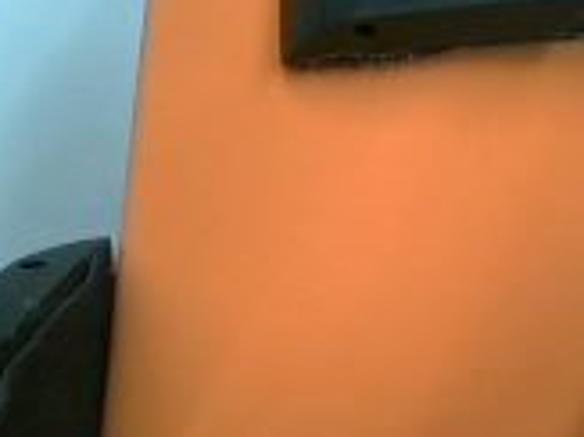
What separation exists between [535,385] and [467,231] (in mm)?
19

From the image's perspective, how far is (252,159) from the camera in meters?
0.09

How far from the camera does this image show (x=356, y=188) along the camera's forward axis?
0.09 m

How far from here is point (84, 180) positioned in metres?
0.20

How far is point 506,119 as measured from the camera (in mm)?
89

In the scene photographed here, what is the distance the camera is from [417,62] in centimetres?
9.2

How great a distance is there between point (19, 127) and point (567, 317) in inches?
6.15

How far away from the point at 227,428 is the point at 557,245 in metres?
0.04

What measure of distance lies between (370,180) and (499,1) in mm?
23

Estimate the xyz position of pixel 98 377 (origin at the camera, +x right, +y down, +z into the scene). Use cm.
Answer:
(-2.1, 1.8, 8.6)

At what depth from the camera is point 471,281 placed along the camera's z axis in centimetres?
8.5

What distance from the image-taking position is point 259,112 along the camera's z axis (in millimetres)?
92

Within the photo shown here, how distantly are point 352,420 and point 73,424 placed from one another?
2.9 cm

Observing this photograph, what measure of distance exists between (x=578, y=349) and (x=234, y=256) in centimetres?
3.9

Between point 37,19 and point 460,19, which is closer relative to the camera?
point 460,19

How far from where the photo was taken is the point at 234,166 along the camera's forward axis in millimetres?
91

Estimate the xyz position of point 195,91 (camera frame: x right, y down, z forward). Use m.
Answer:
(-0.011, -0.015, 0.094)

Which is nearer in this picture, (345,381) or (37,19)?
(345,381)

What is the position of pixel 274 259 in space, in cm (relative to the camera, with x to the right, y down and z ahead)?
(-0.2, 0.5, 8.7)

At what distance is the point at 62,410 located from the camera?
0.08 m
